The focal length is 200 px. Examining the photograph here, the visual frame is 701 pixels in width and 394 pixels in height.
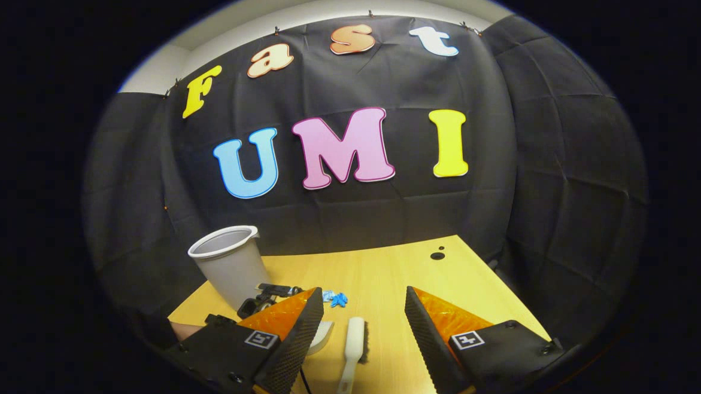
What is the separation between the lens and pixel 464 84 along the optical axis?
56.1 cm

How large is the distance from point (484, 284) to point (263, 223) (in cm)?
82.6

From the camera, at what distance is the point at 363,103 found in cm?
61.2

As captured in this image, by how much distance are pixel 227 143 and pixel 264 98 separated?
10.24 inches

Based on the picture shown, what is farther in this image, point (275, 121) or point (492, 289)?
point (275, 121)

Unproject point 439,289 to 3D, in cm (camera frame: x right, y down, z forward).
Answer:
(23.6, 27.7, 41.4)

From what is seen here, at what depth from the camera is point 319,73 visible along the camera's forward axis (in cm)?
59.4

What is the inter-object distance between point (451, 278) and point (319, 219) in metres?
0.51

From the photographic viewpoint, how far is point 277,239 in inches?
29.51

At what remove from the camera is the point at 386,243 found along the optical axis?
2.395ft

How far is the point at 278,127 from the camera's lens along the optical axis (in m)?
0.65

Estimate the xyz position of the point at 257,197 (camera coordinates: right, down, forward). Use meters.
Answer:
(-0.378, -0.002, 0.709)

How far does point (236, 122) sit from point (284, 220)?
52.1cm

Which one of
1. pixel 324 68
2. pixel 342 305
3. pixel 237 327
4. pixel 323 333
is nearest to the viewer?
pixel 237 327

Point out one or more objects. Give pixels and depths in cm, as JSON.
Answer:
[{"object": "broom", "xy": [354, 353], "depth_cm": 22.6}, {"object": "bin", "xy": [230, 269], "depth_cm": 37.3}]

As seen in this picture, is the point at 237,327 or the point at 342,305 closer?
the point at 237,327

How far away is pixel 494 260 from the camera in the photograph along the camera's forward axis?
29.45 inches

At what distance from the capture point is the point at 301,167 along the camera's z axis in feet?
2.22
